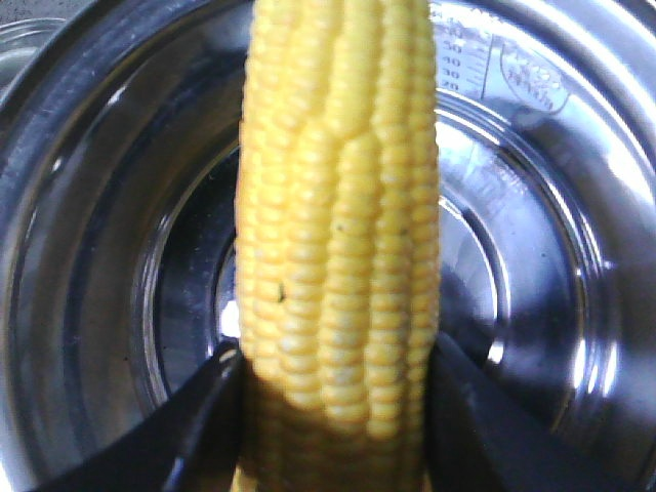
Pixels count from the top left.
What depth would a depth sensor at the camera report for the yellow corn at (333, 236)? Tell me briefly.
Roughly 8.6 centimeters from the viewpoint.
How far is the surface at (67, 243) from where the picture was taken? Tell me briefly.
The surface at (67, 243) sits about 18.2 centimeters away.
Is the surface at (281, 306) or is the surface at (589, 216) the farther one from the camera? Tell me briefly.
The surface at (589, 216) sits farther back.
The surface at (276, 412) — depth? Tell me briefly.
About 9.0 centimeters from the camera.
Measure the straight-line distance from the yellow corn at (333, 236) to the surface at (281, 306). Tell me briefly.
1.6 centimeters
